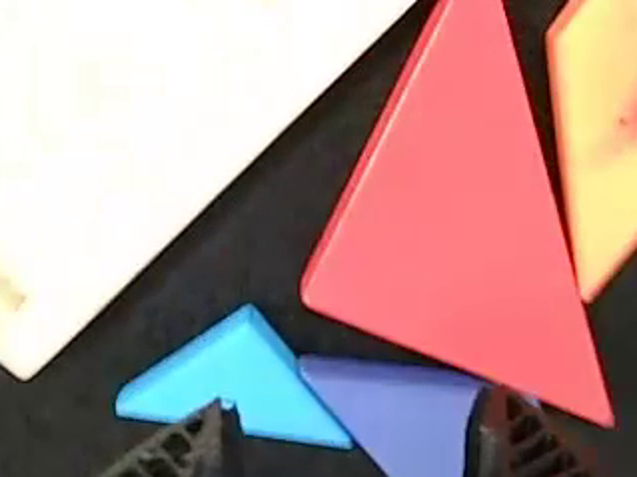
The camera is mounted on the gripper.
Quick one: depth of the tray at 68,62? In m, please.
The tray at 68,62 sits about 0.158 metres away.

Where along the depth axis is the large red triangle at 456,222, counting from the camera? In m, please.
Roughly 0.165 metres.

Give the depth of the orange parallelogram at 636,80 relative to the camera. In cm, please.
Estimated at 15.3 centimetres.

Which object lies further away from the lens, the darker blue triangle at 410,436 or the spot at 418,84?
That's the darker blue triangle at 410,436.

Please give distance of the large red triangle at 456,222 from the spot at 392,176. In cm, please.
Best guess: 1.5 centimetres.

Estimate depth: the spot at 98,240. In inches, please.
About 6.6 inches.

